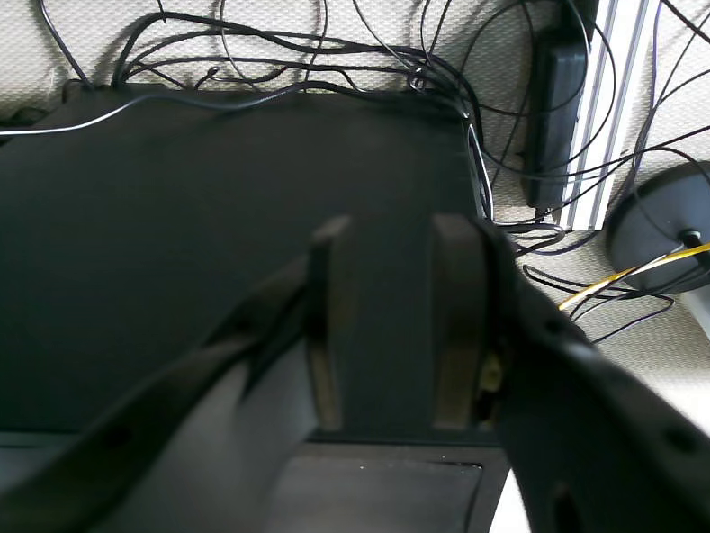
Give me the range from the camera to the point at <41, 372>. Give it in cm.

I'd say 29.5 cm.

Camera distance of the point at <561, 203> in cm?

About 66.5 cm from the camera.

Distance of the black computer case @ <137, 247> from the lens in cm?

Depth: 38.3 cm.

